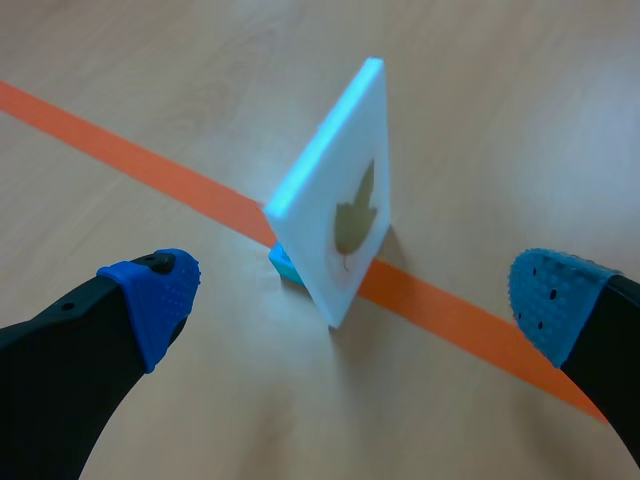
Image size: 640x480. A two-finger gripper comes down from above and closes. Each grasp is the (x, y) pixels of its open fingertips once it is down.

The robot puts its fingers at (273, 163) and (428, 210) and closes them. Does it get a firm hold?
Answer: Yes

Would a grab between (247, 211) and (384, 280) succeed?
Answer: Yes

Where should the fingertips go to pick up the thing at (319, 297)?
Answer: [[278, 174], [409, 217]]

